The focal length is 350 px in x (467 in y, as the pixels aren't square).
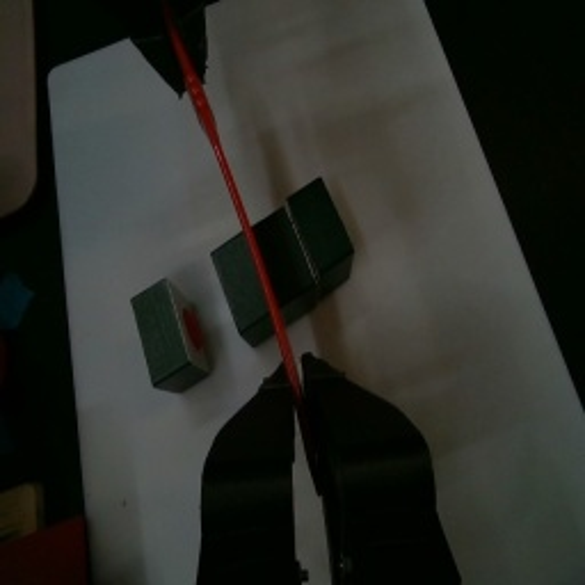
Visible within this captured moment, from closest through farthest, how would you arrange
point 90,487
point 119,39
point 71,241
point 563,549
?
1. point 563,549
2. point 90,487
3. point 71,241
4. point 119,39

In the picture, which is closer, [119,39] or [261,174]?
[261,174]

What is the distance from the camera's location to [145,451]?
0.193m

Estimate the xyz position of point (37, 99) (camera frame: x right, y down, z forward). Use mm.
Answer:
(-185, -108, 253)

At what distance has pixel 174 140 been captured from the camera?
0.763 ft

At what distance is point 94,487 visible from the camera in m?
0.191

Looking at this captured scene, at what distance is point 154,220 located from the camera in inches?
8.72

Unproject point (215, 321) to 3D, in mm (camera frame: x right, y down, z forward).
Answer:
(-45, 10, 204)

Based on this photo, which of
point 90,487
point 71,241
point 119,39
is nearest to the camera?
point 90,487

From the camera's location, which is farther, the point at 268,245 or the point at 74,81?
the point at 74,81

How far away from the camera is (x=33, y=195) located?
23.5 cm

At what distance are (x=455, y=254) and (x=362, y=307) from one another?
0.190 feet

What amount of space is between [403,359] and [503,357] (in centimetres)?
5.2

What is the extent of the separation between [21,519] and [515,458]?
0.260 m

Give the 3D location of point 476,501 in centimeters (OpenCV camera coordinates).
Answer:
(9.0, 7.5, 17.2)

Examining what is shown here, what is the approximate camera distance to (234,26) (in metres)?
0.247

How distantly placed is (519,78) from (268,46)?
6.39 inches

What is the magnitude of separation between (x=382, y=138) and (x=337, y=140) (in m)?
0.028

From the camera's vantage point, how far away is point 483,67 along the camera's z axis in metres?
0.222

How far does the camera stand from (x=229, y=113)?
232mm

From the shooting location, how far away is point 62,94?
0.250 meters

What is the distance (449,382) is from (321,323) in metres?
0.071

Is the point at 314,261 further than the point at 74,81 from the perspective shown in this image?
No
